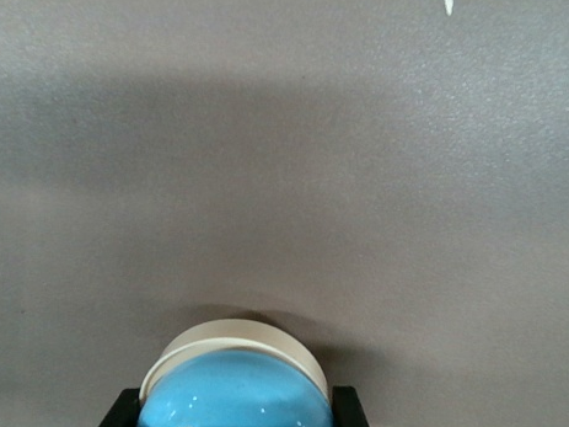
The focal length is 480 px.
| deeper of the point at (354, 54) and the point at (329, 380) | point at (329, 380) |
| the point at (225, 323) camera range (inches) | 6 |
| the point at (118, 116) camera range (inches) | 6 |
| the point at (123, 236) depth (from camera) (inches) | 6 |
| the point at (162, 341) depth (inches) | 6 |
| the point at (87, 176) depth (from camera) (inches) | 6 |
